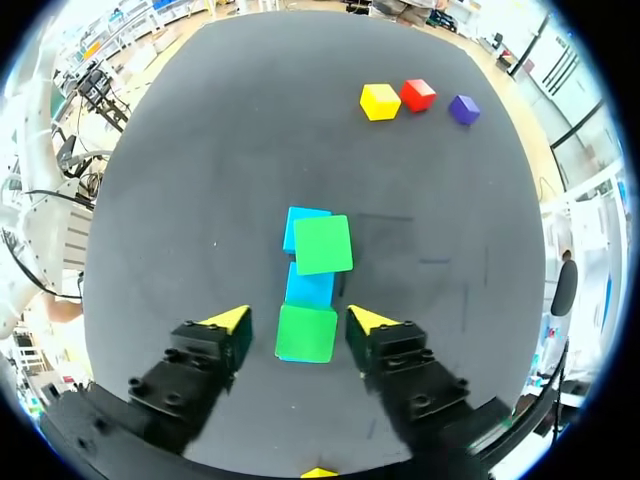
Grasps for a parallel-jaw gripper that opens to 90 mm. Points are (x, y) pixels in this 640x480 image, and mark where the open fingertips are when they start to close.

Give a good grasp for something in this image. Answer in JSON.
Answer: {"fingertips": [[358, 86], [397, 132]]}

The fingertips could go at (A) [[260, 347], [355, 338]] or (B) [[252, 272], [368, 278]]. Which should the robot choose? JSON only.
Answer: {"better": "A", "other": "slips"}

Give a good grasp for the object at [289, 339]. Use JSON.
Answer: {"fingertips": [[267, 320], [346, 325]]}

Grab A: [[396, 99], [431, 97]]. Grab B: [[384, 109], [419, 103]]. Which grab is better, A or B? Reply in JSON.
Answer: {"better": "A", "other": "finger_hits_object"}

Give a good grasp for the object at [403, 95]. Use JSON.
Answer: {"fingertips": [[389, 94], [439, 107]]}

